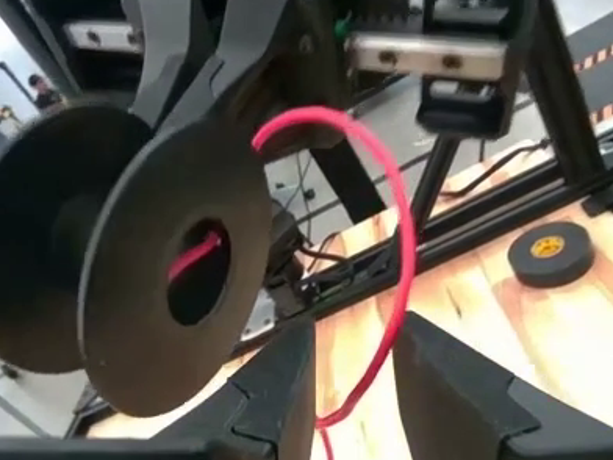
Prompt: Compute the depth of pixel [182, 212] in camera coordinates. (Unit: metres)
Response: 0.112m

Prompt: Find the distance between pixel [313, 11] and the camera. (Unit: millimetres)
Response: 150mm

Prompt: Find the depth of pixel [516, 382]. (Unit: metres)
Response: 0.072m

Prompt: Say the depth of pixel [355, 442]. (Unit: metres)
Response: 0.450m

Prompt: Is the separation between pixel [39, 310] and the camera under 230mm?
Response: yes

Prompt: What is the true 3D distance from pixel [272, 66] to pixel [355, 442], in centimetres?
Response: 38.1cm

